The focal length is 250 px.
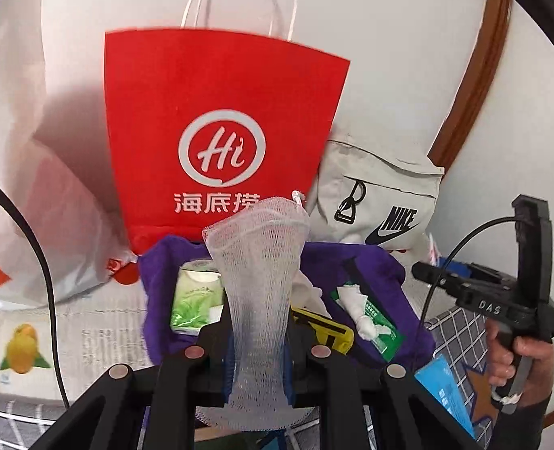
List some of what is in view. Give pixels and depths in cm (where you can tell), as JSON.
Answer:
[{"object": "green tissue pack", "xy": [195, 300], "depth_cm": 23.4}, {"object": "red paper bag", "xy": [220, 135], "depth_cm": 21.6}, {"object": "blue pack", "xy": [446, 385], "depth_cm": 19.7}, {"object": "purple cloth", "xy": [365, 268], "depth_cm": 37.1}, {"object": "white plastic bag", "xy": [24, 176]}, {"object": "white mesh net", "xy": [260, 276]}]

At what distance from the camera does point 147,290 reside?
9.90 inches

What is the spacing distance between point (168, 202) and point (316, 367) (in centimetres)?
23.4

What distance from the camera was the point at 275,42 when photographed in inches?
6.74

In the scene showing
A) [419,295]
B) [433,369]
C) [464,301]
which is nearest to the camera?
[464,301]

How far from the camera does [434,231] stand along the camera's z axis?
0.648 m

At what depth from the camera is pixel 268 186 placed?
275mm

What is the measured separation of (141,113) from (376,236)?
362mm

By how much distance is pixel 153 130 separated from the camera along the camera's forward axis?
192mm

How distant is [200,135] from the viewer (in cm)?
21.0

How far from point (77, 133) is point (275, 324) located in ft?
1.113

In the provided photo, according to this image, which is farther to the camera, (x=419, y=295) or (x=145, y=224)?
(x=419, y=295)

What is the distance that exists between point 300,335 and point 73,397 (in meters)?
0.248

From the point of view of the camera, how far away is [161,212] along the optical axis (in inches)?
10.18

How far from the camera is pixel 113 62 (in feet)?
0.449

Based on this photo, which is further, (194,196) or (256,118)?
(194,196)

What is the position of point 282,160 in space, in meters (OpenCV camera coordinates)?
(0.007, -0.068, 0.257)

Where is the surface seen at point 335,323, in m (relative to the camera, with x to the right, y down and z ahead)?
(0.064, 0.102, 0.243)
